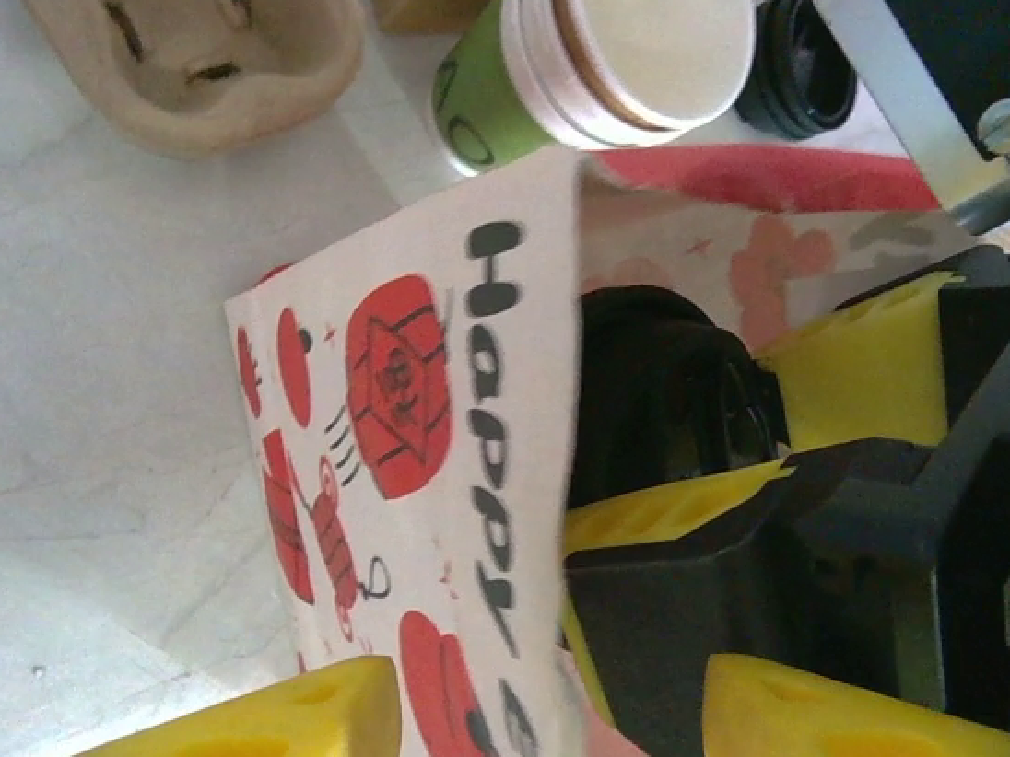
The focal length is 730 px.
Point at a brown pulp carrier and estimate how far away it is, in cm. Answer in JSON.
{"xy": [196, 52], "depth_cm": 28.4}
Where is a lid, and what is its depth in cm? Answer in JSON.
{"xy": [675, 409], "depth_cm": 15.7}
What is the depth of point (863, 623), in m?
0.080
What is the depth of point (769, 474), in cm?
10.3
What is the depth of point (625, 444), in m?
0.144
